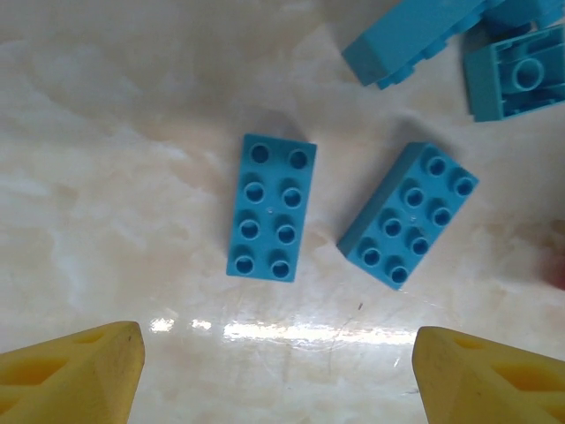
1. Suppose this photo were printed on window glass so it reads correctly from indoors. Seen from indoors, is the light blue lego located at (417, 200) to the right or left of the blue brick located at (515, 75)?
left
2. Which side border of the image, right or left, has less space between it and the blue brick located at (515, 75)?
right
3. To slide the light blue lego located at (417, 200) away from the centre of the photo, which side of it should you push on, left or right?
left
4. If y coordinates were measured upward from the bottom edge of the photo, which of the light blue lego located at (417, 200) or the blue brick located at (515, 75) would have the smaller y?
the light blue lego
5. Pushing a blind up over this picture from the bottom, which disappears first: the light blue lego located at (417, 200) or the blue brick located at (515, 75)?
the light blue lego
